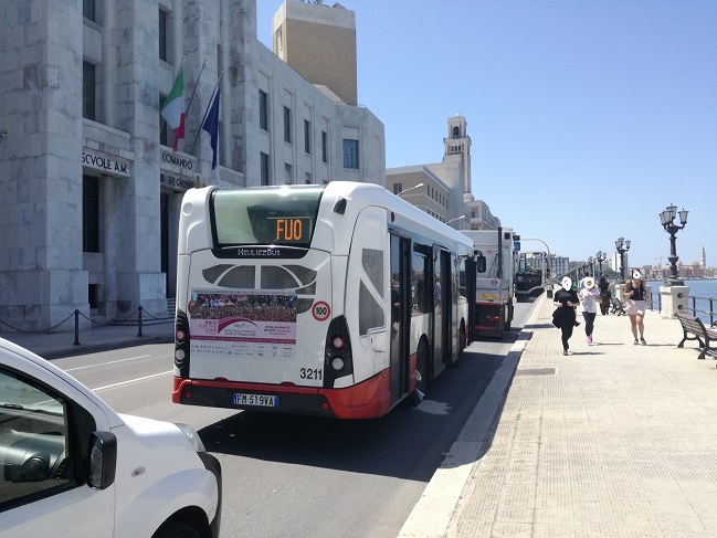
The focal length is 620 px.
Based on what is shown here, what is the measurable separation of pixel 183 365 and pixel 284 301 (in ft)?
4.77

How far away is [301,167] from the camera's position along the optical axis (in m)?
48.8

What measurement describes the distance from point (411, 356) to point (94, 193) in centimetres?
2371

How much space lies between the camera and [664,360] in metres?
12.4

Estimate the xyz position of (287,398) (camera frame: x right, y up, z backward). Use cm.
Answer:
(-74, -136, -648)

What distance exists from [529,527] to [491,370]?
8890 mm

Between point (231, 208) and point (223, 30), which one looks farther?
point (223, 30)

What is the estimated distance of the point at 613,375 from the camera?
1086 cm

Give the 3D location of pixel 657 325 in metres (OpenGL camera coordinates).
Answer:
(10.39, -1.96, -21.40)

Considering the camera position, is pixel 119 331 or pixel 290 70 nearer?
pixel 119 331

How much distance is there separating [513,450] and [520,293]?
144 feet

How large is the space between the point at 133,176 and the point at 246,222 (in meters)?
22.9

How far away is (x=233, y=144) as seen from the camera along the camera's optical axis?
38368 millimetres

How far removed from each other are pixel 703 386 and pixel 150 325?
2179cm

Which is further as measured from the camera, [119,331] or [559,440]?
[119,331]

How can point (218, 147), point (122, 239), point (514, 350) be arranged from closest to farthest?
point (514, 350), point (122, 239), point (218, 147)

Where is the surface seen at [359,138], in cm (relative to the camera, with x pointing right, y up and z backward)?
(10, 1236, -5844)

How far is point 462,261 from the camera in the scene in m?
13.0

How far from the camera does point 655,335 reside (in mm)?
17836

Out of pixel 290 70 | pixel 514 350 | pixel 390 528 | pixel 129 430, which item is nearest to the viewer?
pixel 129 430

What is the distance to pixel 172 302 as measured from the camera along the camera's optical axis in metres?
31.5

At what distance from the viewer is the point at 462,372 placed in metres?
12.7

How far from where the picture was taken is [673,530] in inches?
165
